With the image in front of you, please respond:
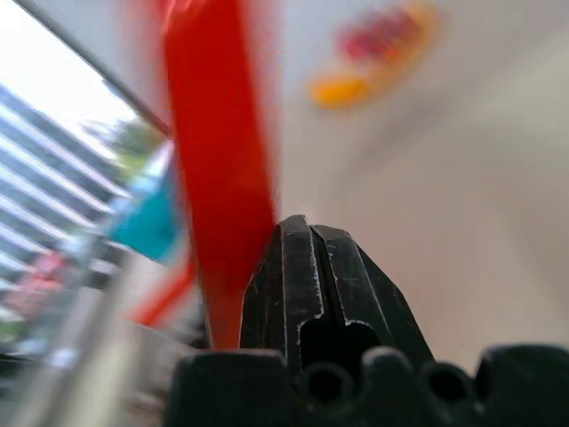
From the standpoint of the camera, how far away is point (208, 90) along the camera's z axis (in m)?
0.099

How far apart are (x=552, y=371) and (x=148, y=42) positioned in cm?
10.9

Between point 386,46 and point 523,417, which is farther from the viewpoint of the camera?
point 386,46

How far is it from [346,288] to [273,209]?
0.125 feet

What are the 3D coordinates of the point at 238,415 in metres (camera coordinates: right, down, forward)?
(-0.006, 0.026, 0.048)

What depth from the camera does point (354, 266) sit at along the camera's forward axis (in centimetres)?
7.2

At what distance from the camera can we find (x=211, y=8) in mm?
94

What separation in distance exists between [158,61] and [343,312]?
0.080m

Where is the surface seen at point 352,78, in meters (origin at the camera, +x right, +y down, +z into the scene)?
(0.085, -0.170, 0.465)

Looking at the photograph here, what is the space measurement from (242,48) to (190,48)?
14 millimetres

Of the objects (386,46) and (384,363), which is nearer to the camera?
(384,363)

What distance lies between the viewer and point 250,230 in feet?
0.326

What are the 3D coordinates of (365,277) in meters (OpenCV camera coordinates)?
(0.015, 0.012, 0.070)

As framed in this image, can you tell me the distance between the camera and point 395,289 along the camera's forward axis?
0.069 meters

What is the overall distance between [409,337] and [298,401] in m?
0.023

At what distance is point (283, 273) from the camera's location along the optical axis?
7.0cm

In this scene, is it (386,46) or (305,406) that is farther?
(386,46)

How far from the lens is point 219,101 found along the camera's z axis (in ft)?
0.325

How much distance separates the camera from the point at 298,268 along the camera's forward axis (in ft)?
0.229

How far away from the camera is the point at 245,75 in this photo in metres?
0.099
